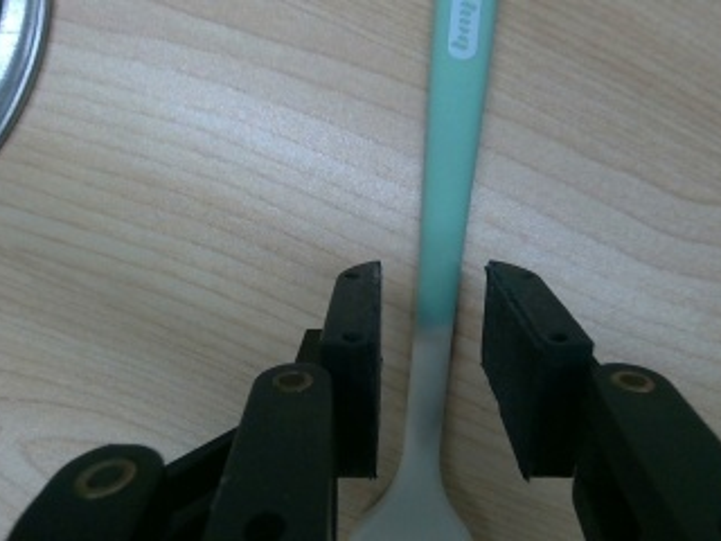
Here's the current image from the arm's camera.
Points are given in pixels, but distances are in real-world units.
### Please estimate how far the spot at pixel 93,154 lies from the spot at pixel 388,300. Roughly is fine. Spell it out.
three inches

### Could you estimate how far the spot at pixel 487,120 is from the camera? Roughly is fine. Spell it out.
five inches

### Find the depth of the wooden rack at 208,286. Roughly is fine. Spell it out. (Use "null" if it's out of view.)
null

### What's the camera depth reading for the teal handle at 456,170? Roughly is fine. Spell it out. (Use "null" if it's out of view.)
four inches

